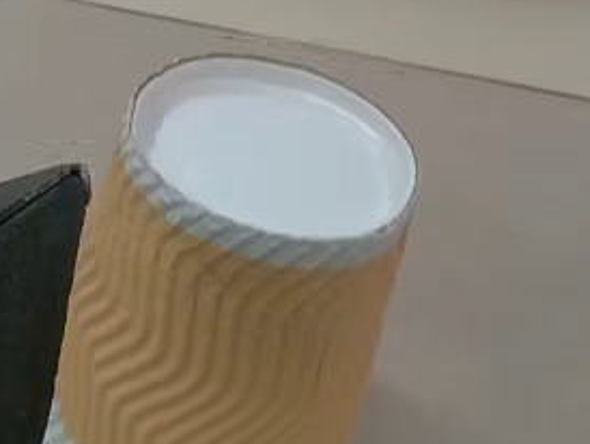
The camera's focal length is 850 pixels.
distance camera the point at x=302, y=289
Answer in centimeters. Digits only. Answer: 14.4
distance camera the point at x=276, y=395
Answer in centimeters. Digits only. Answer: 15.9
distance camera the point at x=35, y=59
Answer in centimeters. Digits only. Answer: 30.2
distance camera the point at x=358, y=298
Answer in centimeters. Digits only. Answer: 15.2
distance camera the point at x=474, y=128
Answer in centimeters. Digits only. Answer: 33.3
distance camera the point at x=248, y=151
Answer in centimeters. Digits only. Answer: 14.8
